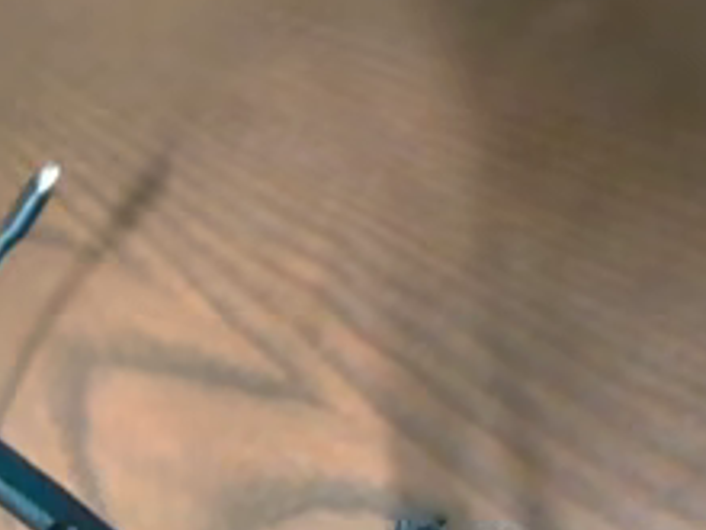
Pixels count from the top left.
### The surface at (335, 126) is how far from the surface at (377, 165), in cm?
~2.4 cm

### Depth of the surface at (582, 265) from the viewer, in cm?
~25.7 cm

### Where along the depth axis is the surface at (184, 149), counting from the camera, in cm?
~36.2 cm

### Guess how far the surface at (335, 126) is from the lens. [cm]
~32.3 cm

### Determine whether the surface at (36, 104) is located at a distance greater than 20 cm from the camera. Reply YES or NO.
YES

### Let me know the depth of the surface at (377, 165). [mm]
~307 mm

